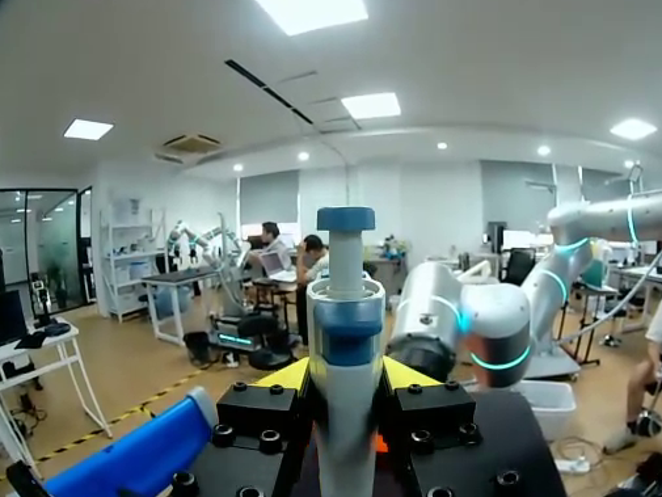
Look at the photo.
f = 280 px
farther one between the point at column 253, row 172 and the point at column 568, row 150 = The point at column 253, row 172.
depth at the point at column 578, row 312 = 2.80m.
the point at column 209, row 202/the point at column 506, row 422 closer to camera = The point at column 506, row 422.
